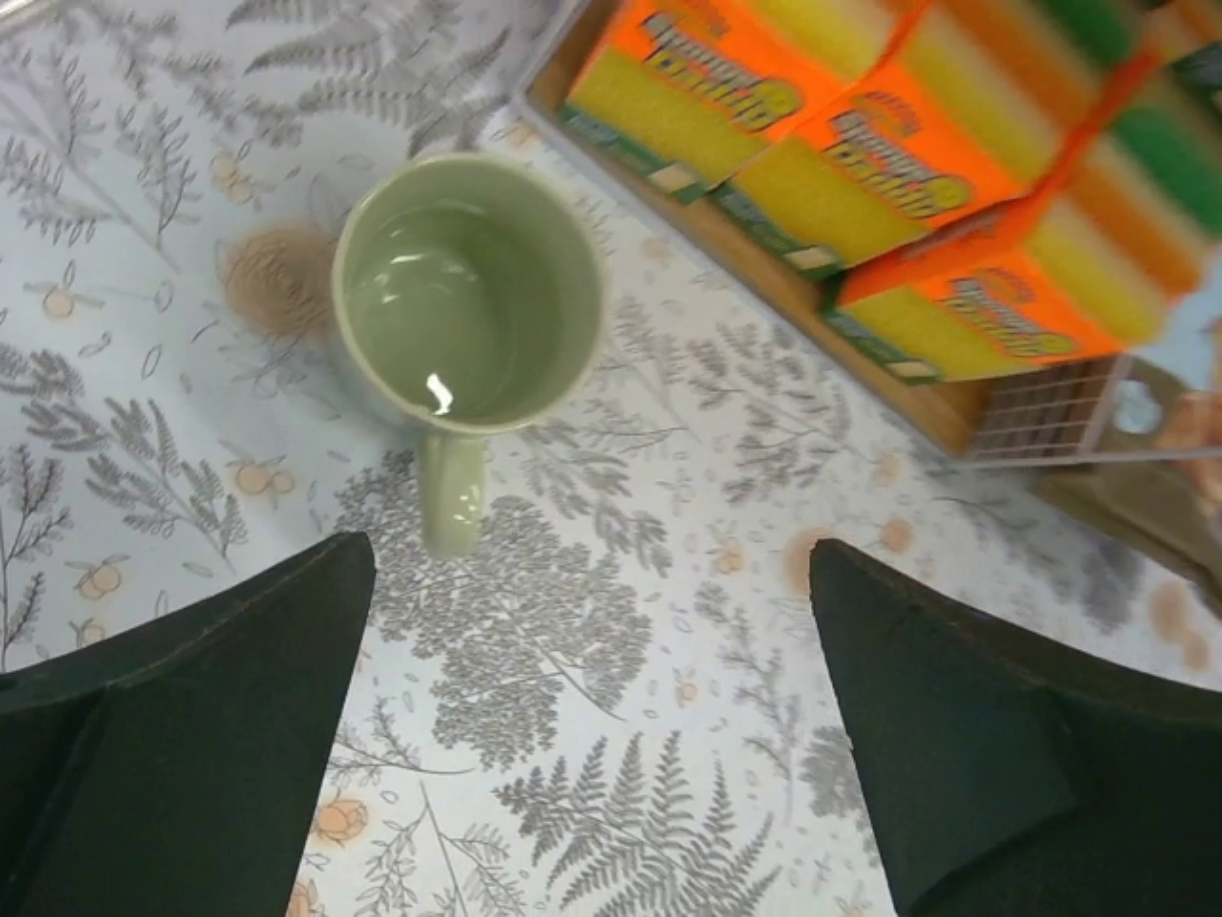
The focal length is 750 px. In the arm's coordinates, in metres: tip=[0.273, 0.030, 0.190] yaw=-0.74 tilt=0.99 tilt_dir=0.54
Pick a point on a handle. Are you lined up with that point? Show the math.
Handle: pixel (451, 459)
Going straight down, the gripper lands at: (463, 534)
Error right in the picture ≈ -0.006 m
Error up in the picture ≈ 0.024 m
Picture right, in the arm's axes = (cos(yaw), sin(yaw)) = (cos(-0.74), sin(-0.74)) = (0.738, -0.674)
Picture up, in the arm's axes = (-sin(yaw), cos(yaw)) = (0.674, 0.738)
Move = error right × picture right + error up × picture up = -0.006 × (0.738, -0.674) + 0.024 × (0.674, 0.738) = (0.012, 0.022) m
Target = tip + move = (0.273, 0.030) + (0.012, 0.022) = (0.285, 0.052) m
Distance to move = √(0.012² + 0.022²) = 0.025 m
Lined up (within 0.02 m)? 0.025 ≥ 0.02, so no
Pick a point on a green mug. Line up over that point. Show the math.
Green mug: pixel (468, 285)
Going straight down, the gripper lands at: (463, 534)
Error right in the picture ≈ 0.015 m
Error up in the picture ≈ 0.102 m
Picture right, in the arm's axes = (cos(yaw), sin(yaw)) = (cos(-0.74), sin(-0.74)) = (0.738, -0.674)
Picture up, in the arm's axes = (-sin(yaw), cos(yaw)) = (0.674, 0.738)
Move = error right × picture right + error up × picture up = 0.015 × (0.738, -0.674) + 0.102 × (0.674, 0.738) = (0.080, 0.065) m
Target = tip + move = (0.273, 0.030) + (0.080, 0.065) = (0.353, 0.095) m
Distance to move = √(0.080² + 0.065²) = 0.103 m
Already lined up (within 0.02 m)? 0.103 ≥ 0.02, so no
